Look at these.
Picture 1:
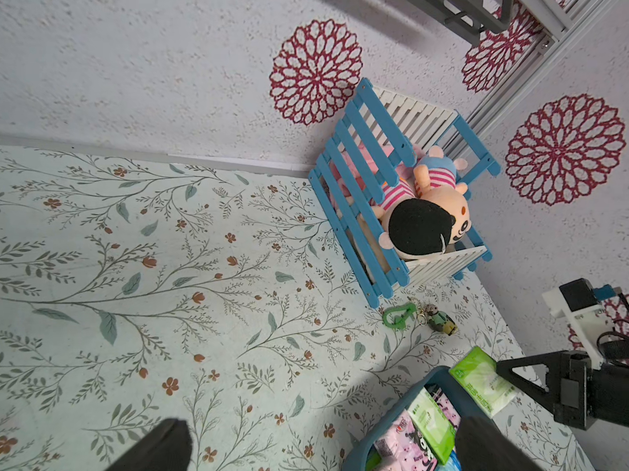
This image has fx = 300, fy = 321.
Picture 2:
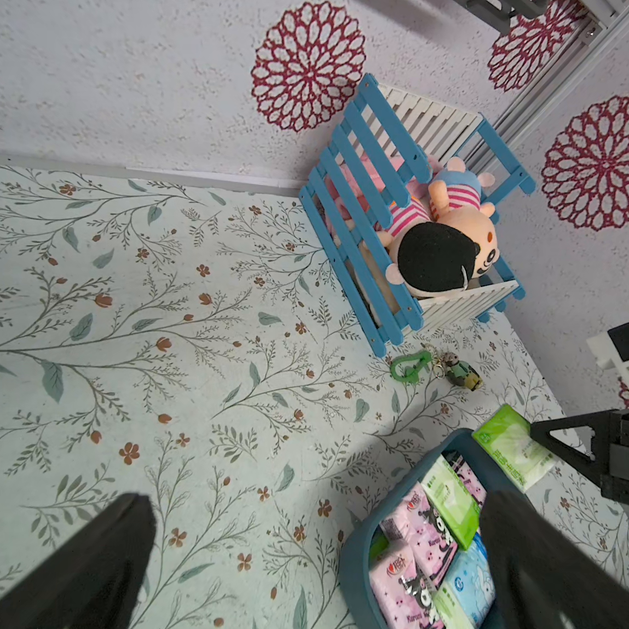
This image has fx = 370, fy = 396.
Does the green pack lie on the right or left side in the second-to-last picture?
Right
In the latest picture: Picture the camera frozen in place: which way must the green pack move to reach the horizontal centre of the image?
Left
